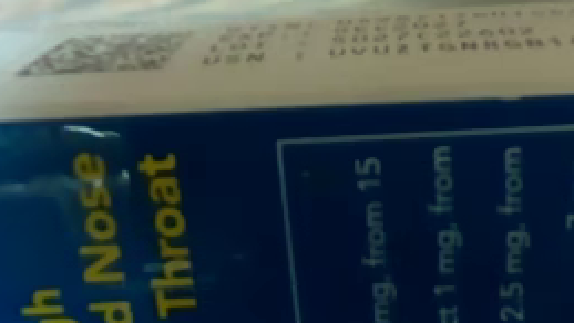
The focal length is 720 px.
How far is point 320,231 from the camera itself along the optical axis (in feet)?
0.174

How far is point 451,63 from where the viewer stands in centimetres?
5.4

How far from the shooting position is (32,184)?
5.6 cm

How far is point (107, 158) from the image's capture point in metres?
0.054

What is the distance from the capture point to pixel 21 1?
0.187m

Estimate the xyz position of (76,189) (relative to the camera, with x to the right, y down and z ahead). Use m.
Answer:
(-0.014, 0.002, 0.056)

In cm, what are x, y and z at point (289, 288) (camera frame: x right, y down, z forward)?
(0.0, 1.0, 5.5)

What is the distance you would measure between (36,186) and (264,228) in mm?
16

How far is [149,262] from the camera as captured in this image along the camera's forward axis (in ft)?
0.185

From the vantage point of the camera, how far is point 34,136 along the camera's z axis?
5.5 centimetres

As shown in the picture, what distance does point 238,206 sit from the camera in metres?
0.054

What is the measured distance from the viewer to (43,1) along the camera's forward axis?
185 millimetres

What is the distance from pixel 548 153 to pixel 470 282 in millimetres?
11

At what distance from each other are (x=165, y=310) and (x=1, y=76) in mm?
23

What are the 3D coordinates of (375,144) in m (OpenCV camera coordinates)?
(0.006, -0.001, 0.050)

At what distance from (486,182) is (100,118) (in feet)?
0.088
